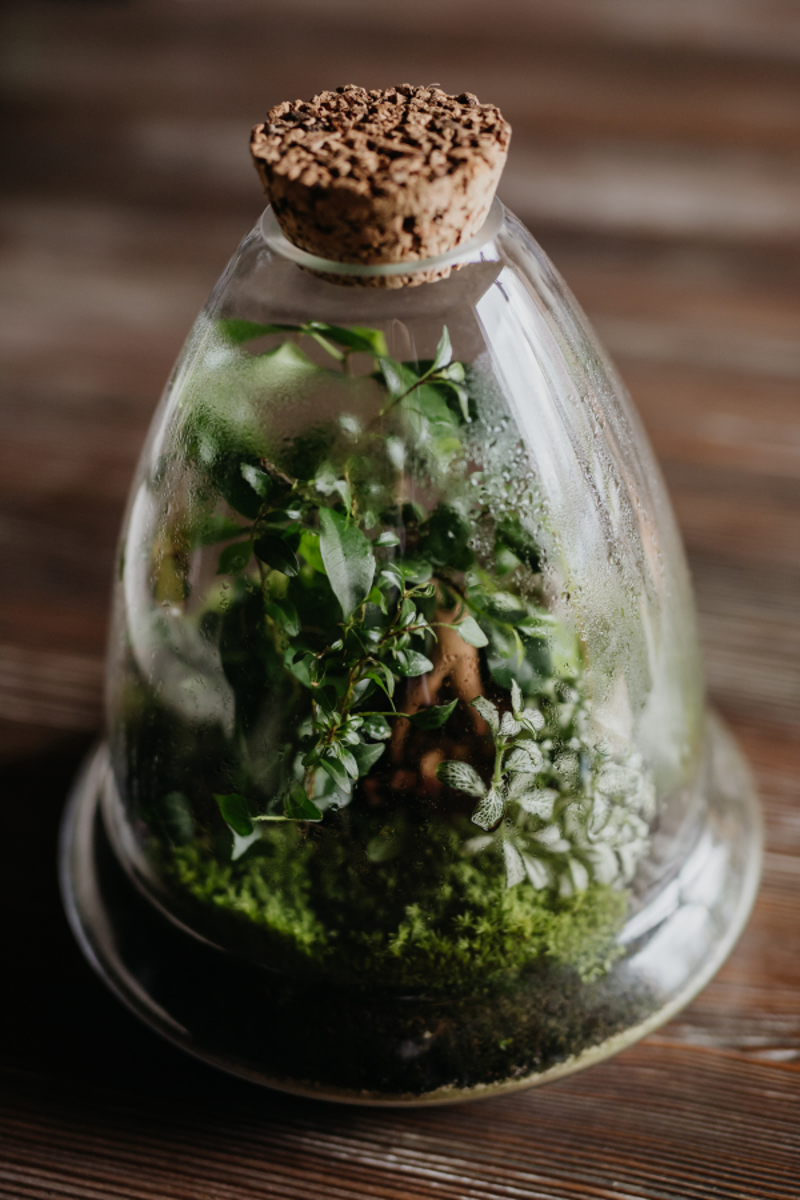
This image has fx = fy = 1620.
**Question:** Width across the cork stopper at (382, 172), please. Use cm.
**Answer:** 6.0 centimeters.

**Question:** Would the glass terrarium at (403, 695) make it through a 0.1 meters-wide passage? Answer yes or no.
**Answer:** No.

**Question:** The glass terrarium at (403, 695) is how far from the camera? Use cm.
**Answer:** 43.0 centimeters.

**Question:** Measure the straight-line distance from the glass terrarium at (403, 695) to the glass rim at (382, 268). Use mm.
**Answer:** 111 millimeters.

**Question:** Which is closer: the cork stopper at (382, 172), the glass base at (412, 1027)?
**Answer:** The cork stopper.

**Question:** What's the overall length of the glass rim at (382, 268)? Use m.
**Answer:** 0.059 meters.

